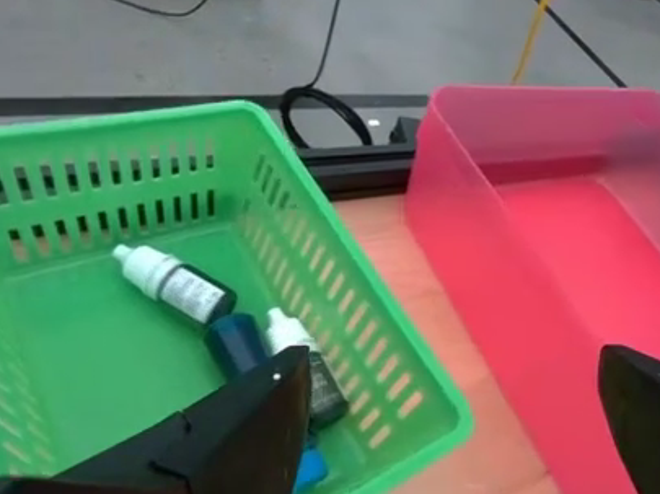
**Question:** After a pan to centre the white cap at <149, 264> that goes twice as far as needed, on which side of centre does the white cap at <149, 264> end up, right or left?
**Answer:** right

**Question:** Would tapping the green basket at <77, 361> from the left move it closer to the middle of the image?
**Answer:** yes

